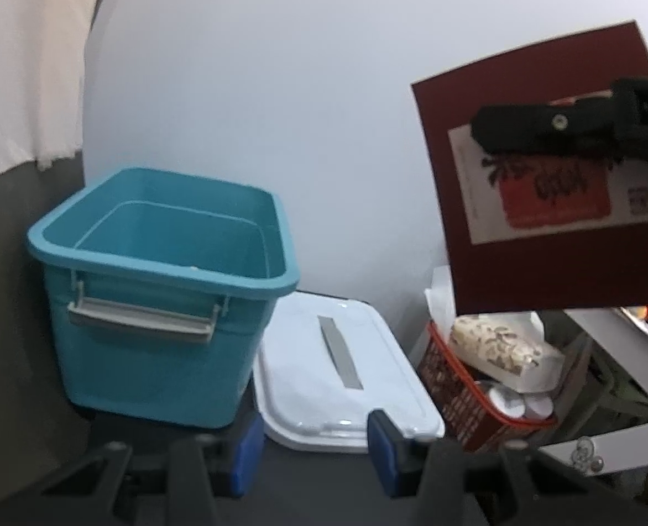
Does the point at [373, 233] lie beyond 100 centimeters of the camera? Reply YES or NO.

NO

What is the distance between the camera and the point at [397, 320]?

67.5 centimeters

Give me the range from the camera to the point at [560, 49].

12.3 centimeters

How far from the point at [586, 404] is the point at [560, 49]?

72.0 centimeters

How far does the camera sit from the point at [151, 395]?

28.7 centimeters

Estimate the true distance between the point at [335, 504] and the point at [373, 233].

40.0 centimeters

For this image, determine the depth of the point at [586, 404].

61.8 centimeters

